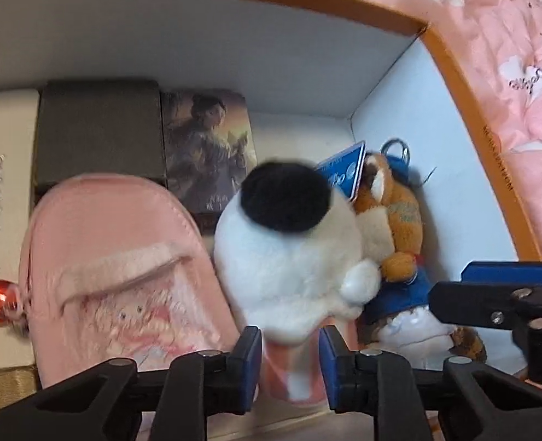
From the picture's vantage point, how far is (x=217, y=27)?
0.211 meters

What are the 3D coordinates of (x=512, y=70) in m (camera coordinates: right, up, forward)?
(0.352, 0.226, 0.500)

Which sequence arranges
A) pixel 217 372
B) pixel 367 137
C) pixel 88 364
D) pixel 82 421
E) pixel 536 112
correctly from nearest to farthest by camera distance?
pixel 82 421 → pixel 217 372 → pixel 88 364 → pixel 367 137 → pixel 536 112

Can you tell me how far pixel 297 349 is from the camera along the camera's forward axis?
0.571ft

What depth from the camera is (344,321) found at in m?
0.182

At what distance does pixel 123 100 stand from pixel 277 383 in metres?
0.175

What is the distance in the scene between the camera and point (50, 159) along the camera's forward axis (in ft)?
0.631

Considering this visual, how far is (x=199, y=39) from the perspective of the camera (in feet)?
0.712

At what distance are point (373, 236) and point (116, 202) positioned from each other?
0.422 ft

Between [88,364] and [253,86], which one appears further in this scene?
[253,86]

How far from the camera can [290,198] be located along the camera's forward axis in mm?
161

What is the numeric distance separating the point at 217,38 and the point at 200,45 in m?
0.011

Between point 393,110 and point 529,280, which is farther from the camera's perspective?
point 393,110

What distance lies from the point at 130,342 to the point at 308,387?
79 mm

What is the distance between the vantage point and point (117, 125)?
214 mm

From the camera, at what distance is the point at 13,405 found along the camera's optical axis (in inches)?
2.55

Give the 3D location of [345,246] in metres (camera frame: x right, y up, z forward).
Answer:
(0.034, -0.011, 0.182)

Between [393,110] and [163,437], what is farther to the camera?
[393,110]

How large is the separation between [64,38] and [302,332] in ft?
0.638

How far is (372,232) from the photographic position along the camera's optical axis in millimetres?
210

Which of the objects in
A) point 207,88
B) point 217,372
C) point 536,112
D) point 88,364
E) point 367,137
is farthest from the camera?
point 536,112

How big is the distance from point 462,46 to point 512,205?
1.197 feet

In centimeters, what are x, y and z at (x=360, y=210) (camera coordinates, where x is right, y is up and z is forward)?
(4.7, 0.5, 21.4)
